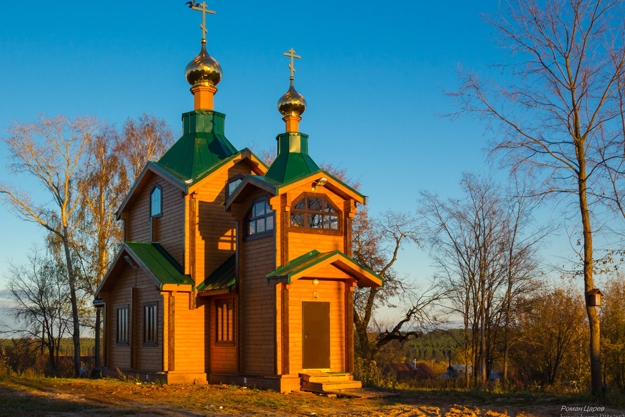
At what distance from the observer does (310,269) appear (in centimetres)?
1532

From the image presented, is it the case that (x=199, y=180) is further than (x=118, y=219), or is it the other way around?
(x=118, y=219)

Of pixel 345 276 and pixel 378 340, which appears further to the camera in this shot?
pixel 378 340

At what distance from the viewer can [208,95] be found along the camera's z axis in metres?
21.4

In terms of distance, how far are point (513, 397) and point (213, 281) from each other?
8.64 metres

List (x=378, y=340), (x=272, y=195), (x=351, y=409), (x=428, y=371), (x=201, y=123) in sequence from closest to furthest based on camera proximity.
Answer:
(x=351, y=409) < (x=272, y=195) < (x=201, y=123) < (x=378, y=340) < (x=428, y=371)

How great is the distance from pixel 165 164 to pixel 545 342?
811 inches

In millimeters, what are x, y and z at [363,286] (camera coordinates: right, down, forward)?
(1392, 2154, 16949)

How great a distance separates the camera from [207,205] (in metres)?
18.7

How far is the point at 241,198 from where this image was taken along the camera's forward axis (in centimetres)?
1728

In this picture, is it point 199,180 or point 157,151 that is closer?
point 199,180

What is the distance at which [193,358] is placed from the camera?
17868 mm

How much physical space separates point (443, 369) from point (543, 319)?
33.8m

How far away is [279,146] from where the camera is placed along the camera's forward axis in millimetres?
18180

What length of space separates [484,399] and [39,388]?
1058cm

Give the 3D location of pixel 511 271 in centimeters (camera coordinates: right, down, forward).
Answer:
(821, 262, 2545)

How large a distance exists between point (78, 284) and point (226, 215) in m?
15.0

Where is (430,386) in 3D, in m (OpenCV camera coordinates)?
(3.87, 5.84, 20.22)

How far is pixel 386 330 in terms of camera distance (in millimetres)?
28778

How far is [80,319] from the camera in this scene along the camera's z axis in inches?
1235

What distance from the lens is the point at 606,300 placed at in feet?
88.5

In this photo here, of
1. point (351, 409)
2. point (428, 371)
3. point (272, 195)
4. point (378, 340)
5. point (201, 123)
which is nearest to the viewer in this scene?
point (351, 409)

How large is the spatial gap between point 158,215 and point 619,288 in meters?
20.2
